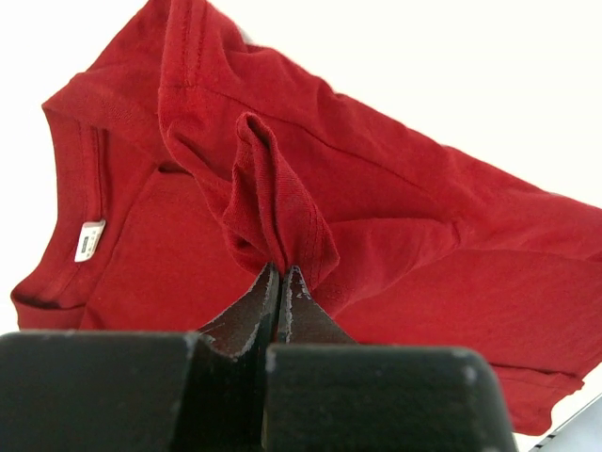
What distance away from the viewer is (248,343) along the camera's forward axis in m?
0.071

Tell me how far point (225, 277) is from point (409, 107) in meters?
0.187

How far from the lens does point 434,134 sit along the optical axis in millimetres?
270

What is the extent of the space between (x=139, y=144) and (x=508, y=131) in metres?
0.265

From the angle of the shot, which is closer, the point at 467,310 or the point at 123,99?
the point at 123,99

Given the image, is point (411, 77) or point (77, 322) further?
point (77, 322)

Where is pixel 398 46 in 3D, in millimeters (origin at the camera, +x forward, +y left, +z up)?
(234, -63, 116)

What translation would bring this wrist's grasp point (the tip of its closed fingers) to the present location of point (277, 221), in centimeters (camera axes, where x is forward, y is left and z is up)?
(-0.2, 0.3, 2.0)

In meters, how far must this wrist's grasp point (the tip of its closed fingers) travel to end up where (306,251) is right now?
0.013

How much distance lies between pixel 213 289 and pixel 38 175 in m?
0.143

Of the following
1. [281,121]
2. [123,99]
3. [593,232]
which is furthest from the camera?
[593,232]

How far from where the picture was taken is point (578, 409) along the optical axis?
55.6 cm

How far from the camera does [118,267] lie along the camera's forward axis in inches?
10.59

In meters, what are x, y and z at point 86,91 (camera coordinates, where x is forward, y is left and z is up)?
(0.197, 0.116, 0.074)

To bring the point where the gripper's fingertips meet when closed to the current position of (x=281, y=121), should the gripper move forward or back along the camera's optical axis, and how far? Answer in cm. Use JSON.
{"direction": "forward", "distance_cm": 8.7}

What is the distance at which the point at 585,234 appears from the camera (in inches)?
12.94

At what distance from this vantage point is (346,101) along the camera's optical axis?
0.796 ft

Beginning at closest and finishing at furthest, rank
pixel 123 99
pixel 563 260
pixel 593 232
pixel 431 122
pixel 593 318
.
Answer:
pixel 123 99, pixel 431 122, pixel 593 232, pixel 563 260, pixel 593 318

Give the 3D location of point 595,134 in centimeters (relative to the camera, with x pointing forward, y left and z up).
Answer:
(29.8, -24.3, 7.7)

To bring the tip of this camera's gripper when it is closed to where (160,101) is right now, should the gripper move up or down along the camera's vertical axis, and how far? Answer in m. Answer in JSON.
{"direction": "up", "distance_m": 0.086}

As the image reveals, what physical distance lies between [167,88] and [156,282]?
151 mm

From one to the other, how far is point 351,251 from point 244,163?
127 mm

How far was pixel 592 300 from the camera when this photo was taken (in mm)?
410

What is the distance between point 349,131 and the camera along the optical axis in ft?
0.821

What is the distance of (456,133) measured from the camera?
0.895ft

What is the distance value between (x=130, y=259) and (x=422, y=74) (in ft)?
0.797

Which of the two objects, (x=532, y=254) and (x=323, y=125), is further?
(x=532, y=254)
